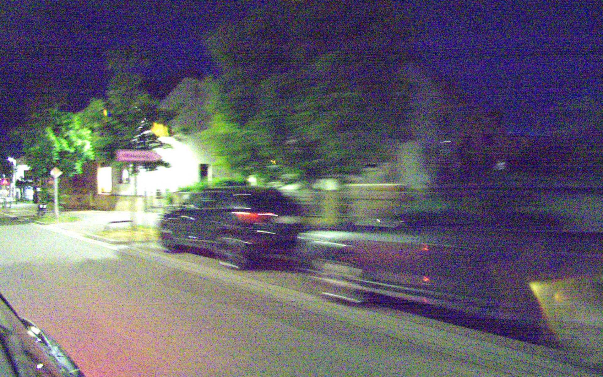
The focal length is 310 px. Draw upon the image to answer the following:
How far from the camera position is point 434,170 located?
16.8m

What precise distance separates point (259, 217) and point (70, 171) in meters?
16.4

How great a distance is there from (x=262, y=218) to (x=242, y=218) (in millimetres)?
357

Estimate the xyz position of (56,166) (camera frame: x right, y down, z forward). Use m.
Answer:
(-13.36, -1.15, 17.44)

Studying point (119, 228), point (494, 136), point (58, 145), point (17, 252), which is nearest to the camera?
point (17, 252)

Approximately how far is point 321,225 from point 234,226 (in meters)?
1.88

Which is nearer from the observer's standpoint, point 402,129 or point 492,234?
point 492,234

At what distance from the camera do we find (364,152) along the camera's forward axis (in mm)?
8733

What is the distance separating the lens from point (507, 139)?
3423 centimetres

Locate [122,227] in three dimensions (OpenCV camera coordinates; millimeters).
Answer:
(-7342, 1633, 13218)

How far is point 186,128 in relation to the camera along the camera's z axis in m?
10.7

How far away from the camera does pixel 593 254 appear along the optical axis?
93.5 inches

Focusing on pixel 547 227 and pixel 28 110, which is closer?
pixel 547 227

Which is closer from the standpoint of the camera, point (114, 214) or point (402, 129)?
point (402, 129)

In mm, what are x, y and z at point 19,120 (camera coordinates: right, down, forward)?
(-13759, -3236, 15521)

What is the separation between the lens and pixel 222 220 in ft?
19.6

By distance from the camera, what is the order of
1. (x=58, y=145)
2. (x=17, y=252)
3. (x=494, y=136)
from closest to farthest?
(x=17, y=252) < (x=58, y=145) < (x=494, y=136)

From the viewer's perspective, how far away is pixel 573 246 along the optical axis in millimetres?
2445

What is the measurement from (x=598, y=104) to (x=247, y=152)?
334 inches

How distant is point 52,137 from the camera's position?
15.3 m

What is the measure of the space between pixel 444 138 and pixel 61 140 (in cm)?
2039

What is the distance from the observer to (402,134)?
1163cm

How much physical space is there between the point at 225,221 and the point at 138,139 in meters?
6.83
